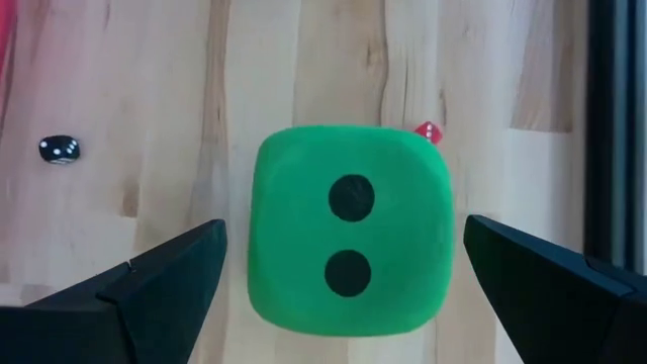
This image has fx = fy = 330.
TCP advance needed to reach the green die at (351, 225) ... 11 millimeters
